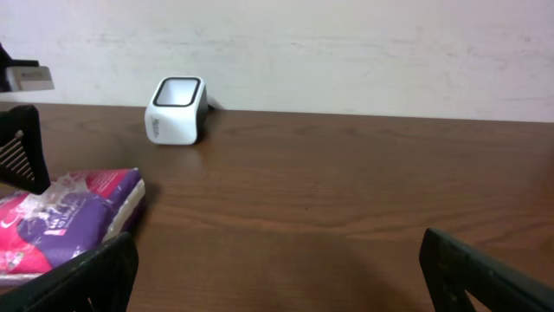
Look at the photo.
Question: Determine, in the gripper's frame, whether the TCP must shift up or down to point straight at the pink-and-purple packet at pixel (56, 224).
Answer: down

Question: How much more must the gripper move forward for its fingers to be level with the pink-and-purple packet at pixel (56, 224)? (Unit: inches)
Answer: 5 inches

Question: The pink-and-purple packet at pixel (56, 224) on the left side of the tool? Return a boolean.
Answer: true

